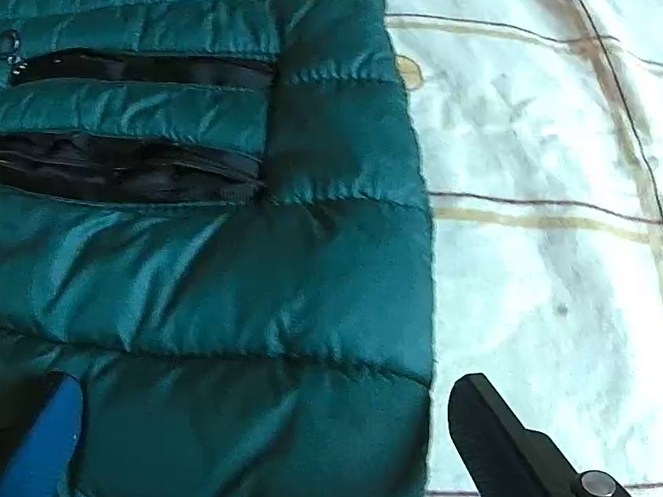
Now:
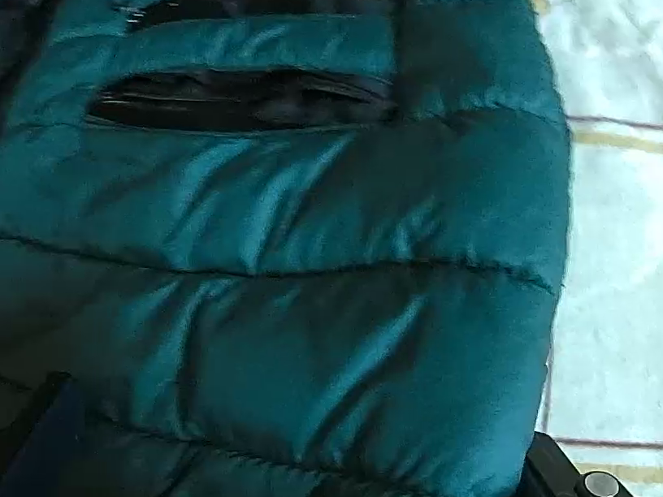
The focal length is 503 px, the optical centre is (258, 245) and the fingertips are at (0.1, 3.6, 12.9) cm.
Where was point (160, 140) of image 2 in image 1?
[37, 206]
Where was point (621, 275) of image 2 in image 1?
[475, 341]
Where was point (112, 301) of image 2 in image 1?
out of view
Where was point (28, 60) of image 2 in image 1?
out of view
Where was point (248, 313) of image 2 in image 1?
[130, 394]
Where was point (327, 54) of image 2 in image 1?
[201, 129]
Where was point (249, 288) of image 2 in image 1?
[128, 367]
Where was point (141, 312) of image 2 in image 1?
[23, 380]
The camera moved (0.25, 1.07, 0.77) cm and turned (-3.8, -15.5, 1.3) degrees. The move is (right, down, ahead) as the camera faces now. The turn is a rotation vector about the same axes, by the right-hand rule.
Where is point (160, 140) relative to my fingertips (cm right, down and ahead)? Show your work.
Match in image 1: (37, 206)
Lens distortion: noticeable, but triangulation still works here
Corrected for the turn = (37, 206) rotated by (3.8, 15.5, -1.3) degrees = (183, 179)
Disparity in y = 179 - 140 = 39 px
Pixels from centre = 179 - 245 = -66 px
Depth = (focal length * move down - pixels from centre * move ahead) / disparity = (503 * 1.07 - (-66) * 0.77) / 39 = (538.21 - (-50.82)) / 39 = 589.03 / 39 = 15.1 cm
Right of the camera = (x - centre x) * depth / focal length = (160 - 258) * 15.1 / 503 = -2.9 cm
Down from the camera = (y - centre y) * depth / focal length = (140 - 245) * 15.1 / 503 = -3.2 cm
From the fingertips = (right, down, depth) - fingertips = (-2.9, -3.2, 15.1) - (0.1, 3.6, 12.9) = (-3.0, -6.8, 2.2) cm
Would the fingertips close on that exact spot? no
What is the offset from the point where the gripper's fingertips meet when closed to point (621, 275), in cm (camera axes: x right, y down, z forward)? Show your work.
Match in image 1: (475, 341)
Lens distortion: too large to triangulate
Depth by eye: about 11.0 cm
Right of the camera: about 9.8 cm
Down from the camera: about 0.8 cm
From the fingertips = (right, down, depth) - fingertips = (9.8, 0.8, 11.0) - (0.1, 3.6, 12.9) = (9.7, -2.8, -1.9) cm
Would the fingertips close on that exact spot? no
